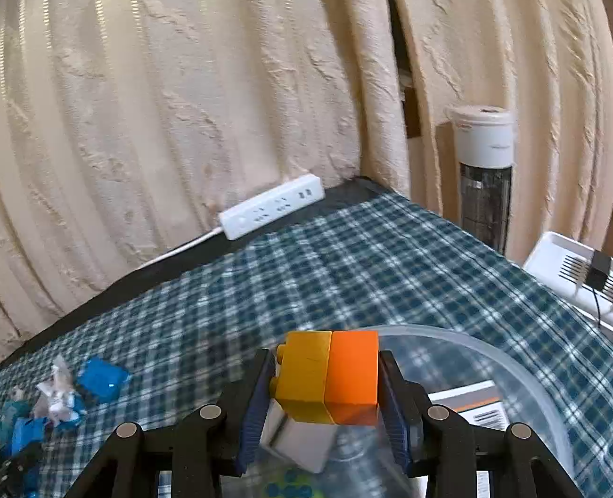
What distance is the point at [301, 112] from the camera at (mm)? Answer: 437 mm.
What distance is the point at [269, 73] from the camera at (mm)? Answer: 373 mm.
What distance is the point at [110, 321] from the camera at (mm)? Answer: 390 mm.
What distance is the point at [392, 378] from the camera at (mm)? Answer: 87 mm.
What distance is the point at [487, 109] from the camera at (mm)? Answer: 407 mm.
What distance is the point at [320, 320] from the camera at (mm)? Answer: 269 mm.
